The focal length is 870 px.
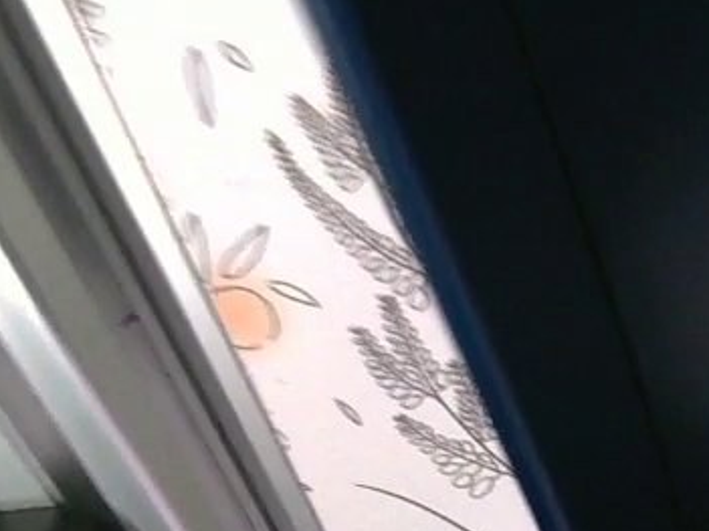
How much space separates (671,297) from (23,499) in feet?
0.369

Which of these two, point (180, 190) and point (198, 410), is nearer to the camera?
point (180, 190)

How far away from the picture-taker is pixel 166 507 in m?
0.145

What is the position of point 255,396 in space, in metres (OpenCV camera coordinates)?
(-0.014, 0.020, 0.131)

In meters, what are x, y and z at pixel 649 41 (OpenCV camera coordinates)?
(0.030, -0.023, 0.088)

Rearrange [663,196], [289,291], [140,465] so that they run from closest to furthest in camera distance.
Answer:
[663,196]
[289,291]
[140,465]

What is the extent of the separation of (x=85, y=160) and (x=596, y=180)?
6.8cm

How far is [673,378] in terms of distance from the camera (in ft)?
0.349

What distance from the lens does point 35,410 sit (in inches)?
5.57

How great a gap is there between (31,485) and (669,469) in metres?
0.103

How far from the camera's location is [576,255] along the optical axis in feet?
0.309

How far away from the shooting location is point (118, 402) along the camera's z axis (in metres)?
0.137

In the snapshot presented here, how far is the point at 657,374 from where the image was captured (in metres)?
0.106

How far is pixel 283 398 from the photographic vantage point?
129 millimetres

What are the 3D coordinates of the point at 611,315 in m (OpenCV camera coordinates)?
(0.031, 0.006, 0.102)

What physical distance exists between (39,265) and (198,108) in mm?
37

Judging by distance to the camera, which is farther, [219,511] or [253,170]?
[219,511]

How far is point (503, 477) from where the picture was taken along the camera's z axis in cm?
12.7

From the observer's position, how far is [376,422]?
5.02 inches

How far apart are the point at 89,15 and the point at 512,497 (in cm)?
8.7

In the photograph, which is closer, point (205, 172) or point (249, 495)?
point (205, 172)

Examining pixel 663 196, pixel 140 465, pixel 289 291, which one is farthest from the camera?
pixel 140 465
